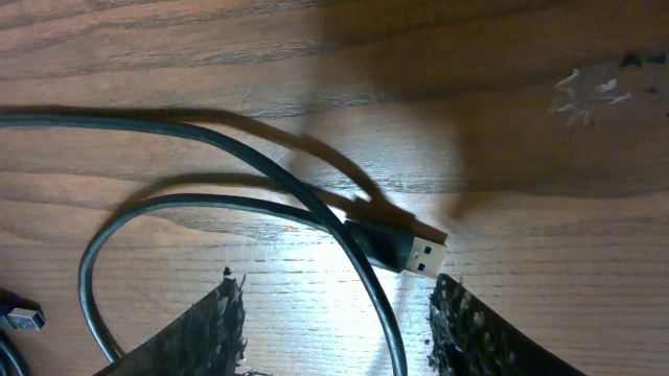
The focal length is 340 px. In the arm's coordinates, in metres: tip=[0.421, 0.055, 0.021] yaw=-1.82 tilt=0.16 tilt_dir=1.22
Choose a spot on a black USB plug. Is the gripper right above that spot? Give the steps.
Black USB plug: at (398, 252)
Spot straight below the gripper: (344, 249)
Offset right in the image ≈ 0.018 m
Offset up in the image ≈ 0.005 m
Image right, in the arm's axes = (cos(yaw), sin(yaw)) = (cos(-1.82), sin(-1.82)) = (-0.247, -0.969)
Image up, in the arm's axes = (-sin(yaw), cos(yaw)) = (0.969, -0.247)
Move = offset right · image right + offset up · image up = 0.018 · (-0.247, -0.969) + 0.005 · (0.969, -0.247) = (0.000, -0.019) m
Goal = tip + move = (0.421, 0.055) + (0.000, -0.019) = (0.421, 0.036) m
Distance to move = √(0.000² + (-0.019)²) = 0.019 m
Lined up (within 0.02 m)? 0.019 < 0.02, so yes
